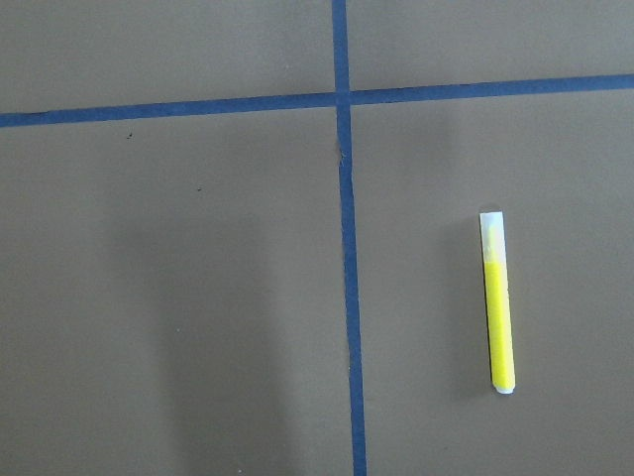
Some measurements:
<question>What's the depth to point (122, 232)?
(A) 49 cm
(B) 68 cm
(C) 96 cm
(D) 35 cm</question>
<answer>(D) 35 cm</answer>
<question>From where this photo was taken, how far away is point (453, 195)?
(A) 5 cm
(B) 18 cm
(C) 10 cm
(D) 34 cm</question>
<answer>(D) 34 cm</answer>
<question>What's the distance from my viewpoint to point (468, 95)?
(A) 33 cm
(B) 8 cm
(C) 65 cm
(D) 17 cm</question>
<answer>(A) 33 cm</answer>
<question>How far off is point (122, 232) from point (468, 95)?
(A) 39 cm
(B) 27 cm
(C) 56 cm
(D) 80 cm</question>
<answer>(B) 27 cm</answer>
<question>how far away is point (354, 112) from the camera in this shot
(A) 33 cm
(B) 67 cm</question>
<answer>(A) 33 cm</answer>
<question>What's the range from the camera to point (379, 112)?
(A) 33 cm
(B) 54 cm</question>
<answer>(A) 33 cm</answer>
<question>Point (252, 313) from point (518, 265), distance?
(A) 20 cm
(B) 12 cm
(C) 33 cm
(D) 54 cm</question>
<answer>(A) 20 cm</answer>
